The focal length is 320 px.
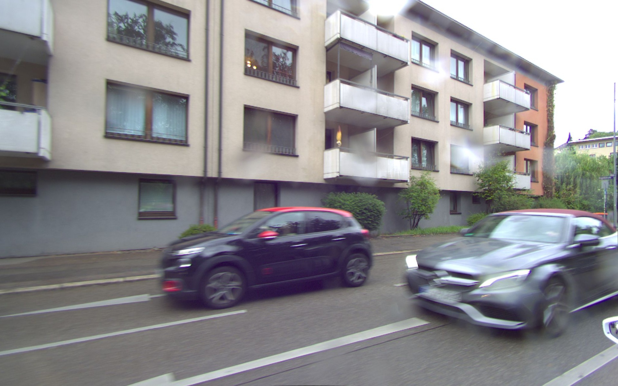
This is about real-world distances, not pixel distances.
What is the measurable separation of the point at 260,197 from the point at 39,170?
6990 millimetres

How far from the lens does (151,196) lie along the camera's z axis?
35.1 ft

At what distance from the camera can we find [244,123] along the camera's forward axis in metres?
12.2

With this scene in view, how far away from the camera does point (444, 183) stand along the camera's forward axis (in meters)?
18.6

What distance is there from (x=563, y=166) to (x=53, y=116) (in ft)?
143

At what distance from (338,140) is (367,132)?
1607mm

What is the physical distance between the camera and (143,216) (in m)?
10.2

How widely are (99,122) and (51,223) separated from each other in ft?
10.1

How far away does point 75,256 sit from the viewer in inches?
346

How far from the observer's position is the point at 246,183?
12.2m

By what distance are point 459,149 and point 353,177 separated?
11139mm

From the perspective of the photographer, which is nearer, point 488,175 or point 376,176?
point 376,176

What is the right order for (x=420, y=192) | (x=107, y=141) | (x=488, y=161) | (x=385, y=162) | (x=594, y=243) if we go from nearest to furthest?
(x=594, y=243), (x=107, y=141), (x=385, y=162), (x=420, y=192), (x=488, y=161)

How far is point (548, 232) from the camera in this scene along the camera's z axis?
5.96 m

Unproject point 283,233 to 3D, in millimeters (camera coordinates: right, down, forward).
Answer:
(-466, 607, 5250)

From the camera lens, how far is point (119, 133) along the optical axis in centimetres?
970

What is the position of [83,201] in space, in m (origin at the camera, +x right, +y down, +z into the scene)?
(-6.73, 0.18, 9.34)

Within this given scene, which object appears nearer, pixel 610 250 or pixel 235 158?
pixel 610 250

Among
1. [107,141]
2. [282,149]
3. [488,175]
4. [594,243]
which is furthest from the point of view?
[488,175]

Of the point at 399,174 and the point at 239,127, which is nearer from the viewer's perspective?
the point at 239,127

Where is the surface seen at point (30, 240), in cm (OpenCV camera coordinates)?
(-767, 118, 865)

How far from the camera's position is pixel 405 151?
16769 mm

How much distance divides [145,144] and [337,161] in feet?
22.9
